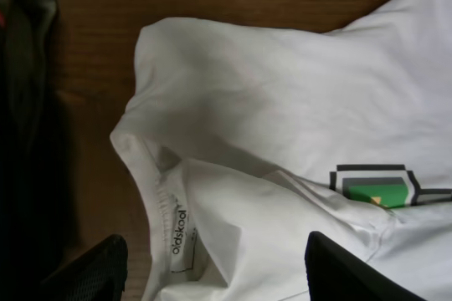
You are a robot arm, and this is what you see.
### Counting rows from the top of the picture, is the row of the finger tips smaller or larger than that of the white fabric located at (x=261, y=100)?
Larger

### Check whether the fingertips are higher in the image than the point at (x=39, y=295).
Yes

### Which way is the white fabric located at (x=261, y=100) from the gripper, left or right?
Right

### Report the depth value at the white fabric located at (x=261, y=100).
Approx. 24.7cm

